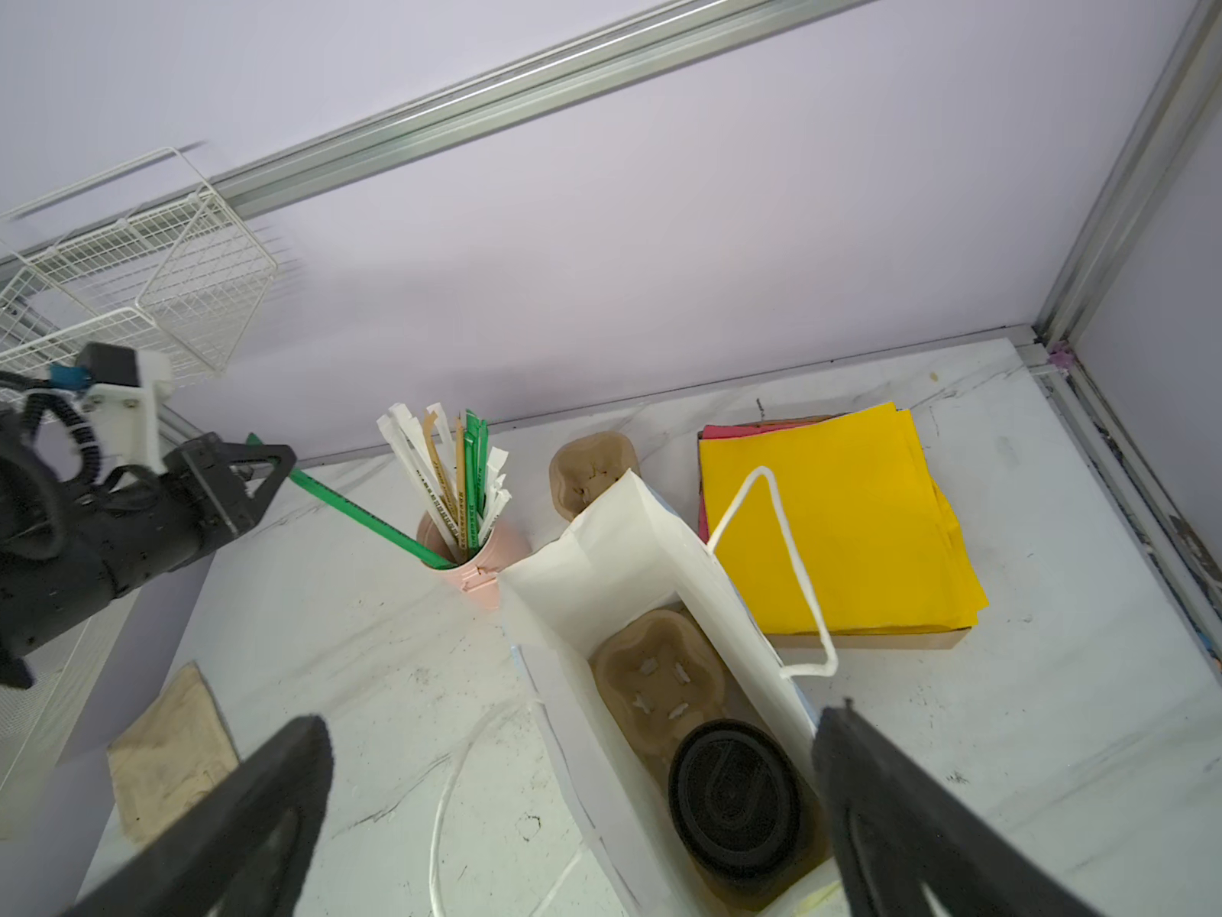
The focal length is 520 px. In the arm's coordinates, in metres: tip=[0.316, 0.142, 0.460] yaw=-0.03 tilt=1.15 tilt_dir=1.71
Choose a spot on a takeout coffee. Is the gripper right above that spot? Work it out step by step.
Takeout coffee: pixel (738, 793)
Spot straight below the gripper: (729, 824)
Error right in the image: about 0.010 m
Error up in the image: about 0.016 m
Image right, in the arm's axes = (cos(yaw), sin(yaw)) = (cos(-0.03), sin(-0.03)) = (1.000, -0.030)
Image up, in the arm's axes = (-sin(yaw), cos(yaw)) = (0.030, 1.000)
Move = error right * image right + error up * image up = 0.010 * (1.000, -0.030) + 0.016 * (0.030, 1.000) = (0.010, 0.016) m
New position = tip + move = (0.316, 0.142) + (0.010, 0.016) = (0.326, 0.158) m
Distance to move = sqrt(0.010^2 + 0.016^2) = 0.019 m
Lined up (within 0.02 m)? 0.019 < 0.02, so yes
